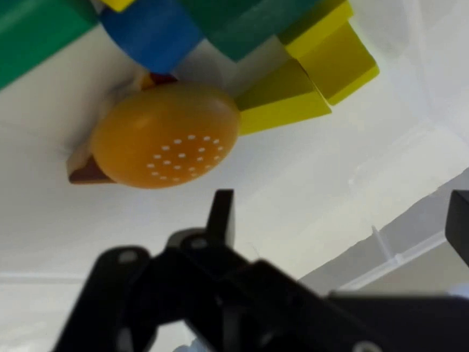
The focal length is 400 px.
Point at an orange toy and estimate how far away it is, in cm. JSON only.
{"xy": [165, 135], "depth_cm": 17.2}
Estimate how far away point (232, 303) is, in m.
0.09
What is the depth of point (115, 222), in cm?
27.4
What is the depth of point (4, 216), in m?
0.22
